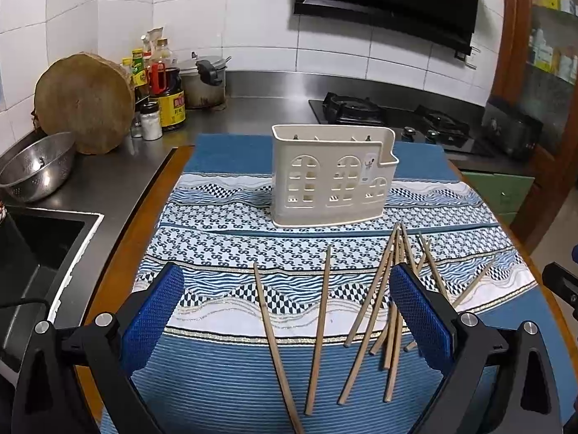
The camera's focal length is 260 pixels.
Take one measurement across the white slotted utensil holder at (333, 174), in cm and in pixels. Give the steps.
Physical span ≈ 15.6 cm
Edges: (334, 125), (334, 225)
Span in pixels = 225 - 125 = 100 px
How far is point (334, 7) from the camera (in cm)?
82.4
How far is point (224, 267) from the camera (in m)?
0.33
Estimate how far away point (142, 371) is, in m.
0.20
